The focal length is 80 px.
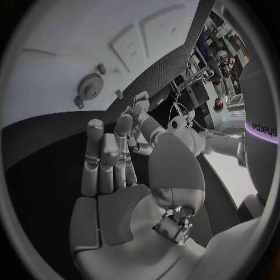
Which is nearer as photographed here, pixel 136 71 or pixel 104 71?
pixel 104 71

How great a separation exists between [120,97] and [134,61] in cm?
11.2

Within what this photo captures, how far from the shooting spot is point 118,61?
0.453ft

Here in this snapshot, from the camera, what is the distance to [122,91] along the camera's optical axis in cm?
28.5

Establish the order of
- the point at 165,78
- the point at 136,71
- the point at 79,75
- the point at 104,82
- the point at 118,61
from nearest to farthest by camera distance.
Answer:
the point at 79,75 → the point at 118,61 → the point at 104,82 → the point at 136,71 → the point at 165,78

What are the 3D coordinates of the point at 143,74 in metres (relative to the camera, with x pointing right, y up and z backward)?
(0.021, 0.198, -0.262)

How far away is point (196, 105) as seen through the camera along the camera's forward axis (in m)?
0.97

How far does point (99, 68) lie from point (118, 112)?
33.8cm

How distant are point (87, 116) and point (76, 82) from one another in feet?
0.51

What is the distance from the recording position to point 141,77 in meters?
0.27

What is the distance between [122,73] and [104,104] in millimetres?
125

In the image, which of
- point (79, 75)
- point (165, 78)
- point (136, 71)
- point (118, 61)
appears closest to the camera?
point (79, 75)

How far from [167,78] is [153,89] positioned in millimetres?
118

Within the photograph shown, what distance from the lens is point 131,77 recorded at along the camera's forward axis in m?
0.23

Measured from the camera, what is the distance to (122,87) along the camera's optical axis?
0.835ft

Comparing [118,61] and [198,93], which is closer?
[118,61]

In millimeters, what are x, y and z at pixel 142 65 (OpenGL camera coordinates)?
(13, 182, -198)

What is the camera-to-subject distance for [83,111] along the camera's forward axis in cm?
21.2

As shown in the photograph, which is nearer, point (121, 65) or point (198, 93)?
point (121, 65)

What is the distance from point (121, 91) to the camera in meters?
0.25

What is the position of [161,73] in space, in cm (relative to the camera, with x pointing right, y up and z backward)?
(12.4, 27.2, -34.1)

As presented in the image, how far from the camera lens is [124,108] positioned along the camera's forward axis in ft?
1.53

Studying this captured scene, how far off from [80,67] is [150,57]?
191 mm
